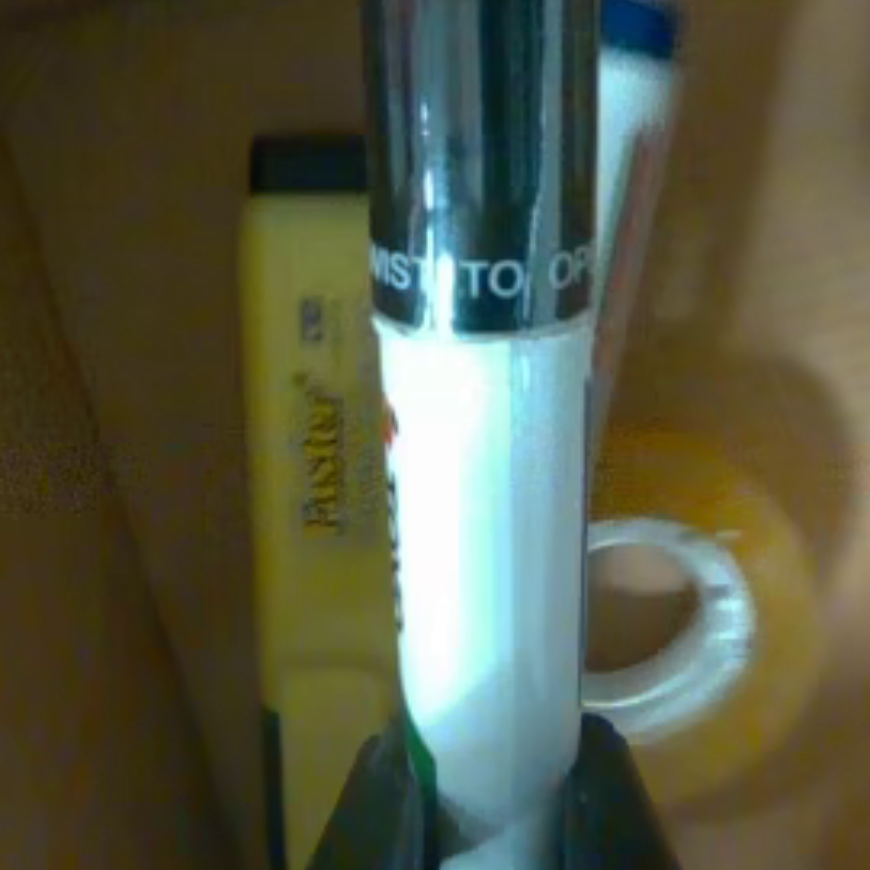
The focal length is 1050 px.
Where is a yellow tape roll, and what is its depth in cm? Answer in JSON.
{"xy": [672, 486], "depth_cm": 15.6}
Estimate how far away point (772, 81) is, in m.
0.155
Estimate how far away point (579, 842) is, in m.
0.071
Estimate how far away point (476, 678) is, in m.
0.074
